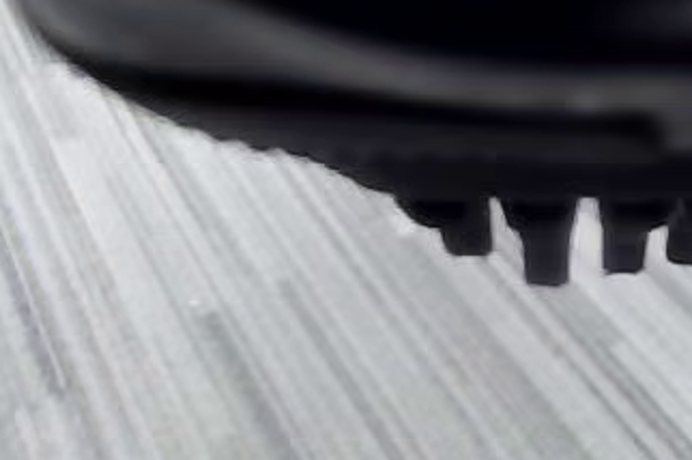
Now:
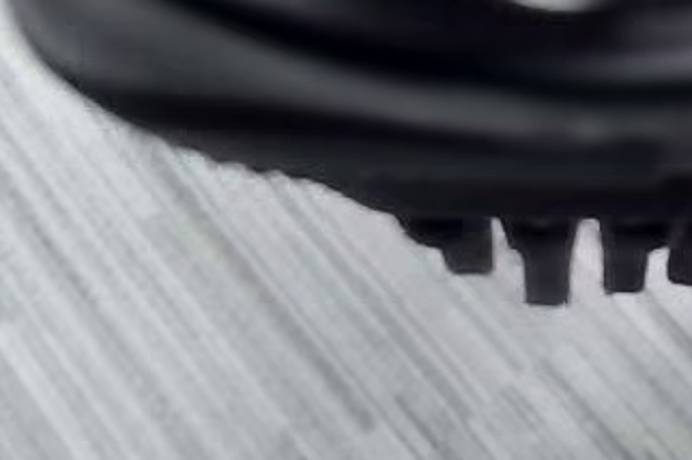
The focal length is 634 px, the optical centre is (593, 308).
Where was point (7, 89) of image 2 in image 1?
[109, 301]
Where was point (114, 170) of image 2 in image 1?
[200, 390]
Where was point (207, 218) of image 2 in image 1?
[287, 445]
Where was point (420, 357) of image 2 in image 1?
out of view
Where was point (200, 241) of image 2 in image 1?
out of view
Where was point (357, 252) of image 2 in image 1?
out of view
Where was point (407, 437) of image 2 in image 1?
out of view
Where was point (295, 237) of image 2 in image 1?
out of view
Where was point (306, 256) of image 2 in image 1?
out of view
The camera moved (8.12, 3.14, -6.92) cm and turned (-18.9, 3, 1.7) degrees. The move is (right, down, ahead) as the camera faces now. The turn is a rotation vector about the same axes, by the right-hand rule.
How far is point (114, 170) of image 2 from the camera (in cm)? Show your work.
Match in image 1: (200, 390)
Lens distortion: small
With the camera's turn undone = (200, 390) rotated by (18.9, -3, -1.7) degrees = (148, 191)
Disparity in x = 148 − 114 = 34 px
Pixels from centre = 148 − 593 = -445 px
Depth = (focal length × move right − pixels from centre × move ahead) / disparity = (634 × 8.12 − (-445) × (-6.92)) / 34 = (5148.08 − 3079.4) / 34 = 2068.68 / 34 = 60.8 cm
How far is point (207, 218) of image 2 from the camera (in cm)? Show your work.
Match in image 1: (287, 445)
Lens distortion: small
With the camera's turn undone = (287, 445) rotated by (18.9, -3, -1.7) degrees = (252, 244)
Disparity in x = 252 − 207 = 45 px
Pixels from centre = 252 − 593 = -341 px
Depth = (focal length × move right − pixels from centre × move ahead) / disparity = (634 × 8.12 − (-341) × (-6.92)) / 45 = (5148.08 − 2359.72) / 45 = 2788.36 / 45 = 62.0 cm
